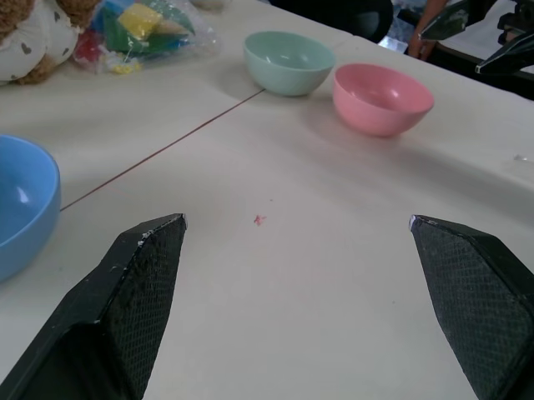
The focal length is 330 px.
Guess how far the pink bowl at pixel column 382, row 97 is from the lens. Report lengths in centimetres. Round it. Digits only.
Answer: 45
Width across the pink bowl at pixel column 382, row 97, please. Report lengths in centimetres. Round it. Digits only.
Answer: 11
